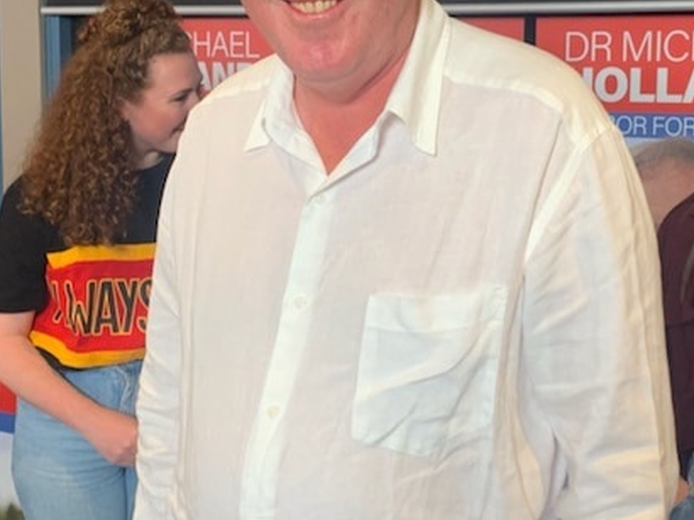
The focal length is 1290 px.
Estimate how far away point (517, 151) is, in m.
1.03
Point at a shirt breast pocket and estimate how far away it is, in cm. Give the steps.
Pixel: (429, 370)
Opposite edges: (381, 446), (483, 288)
Size in pixels = √((483 - 381)² + (446 - 288)²) = 188 px
True size ≈ 14.9 cm
Distance from the camera = focal length · true size / size in pixels = 1290 · 14.9 / 188 = 102.2 cm
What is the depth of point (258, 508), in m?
1.06
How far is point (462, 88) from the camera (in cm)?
106.2
